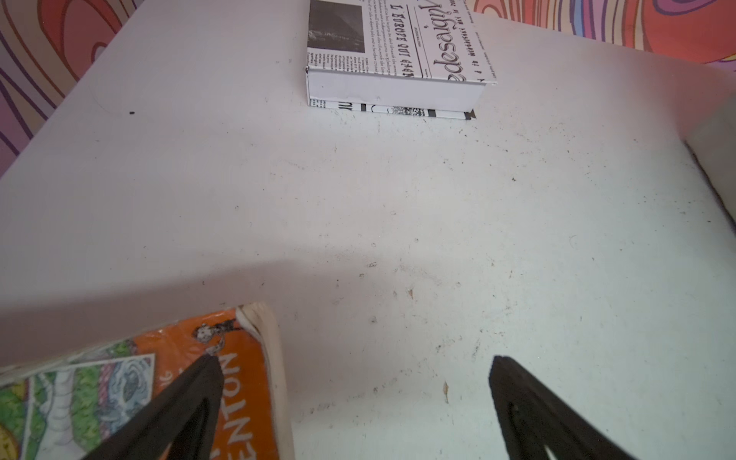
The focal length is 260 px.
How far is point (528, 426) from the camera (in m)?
0.078
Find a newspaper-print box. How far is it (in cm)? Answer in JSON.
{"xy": [394, 59], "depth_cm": 23.8}
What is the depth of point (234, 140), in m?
0.225
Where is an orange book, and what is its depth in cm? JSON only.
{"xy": [139, 390], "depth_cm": 9.6}
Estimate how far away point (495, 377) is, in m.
0.094
